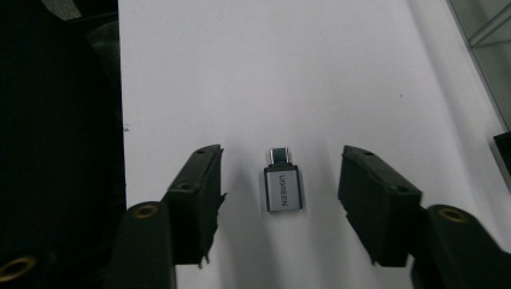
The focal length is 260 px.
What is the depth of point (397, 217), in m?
0.06
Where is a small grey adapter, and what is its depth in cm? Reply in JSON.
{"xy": [283, 186], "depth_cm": 10.8}
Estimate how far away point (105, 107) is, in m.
0.19
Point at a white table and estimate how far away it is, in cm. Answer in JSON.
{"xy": [271, 72], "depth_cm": 12.9}
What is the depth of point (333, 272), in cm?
10.6
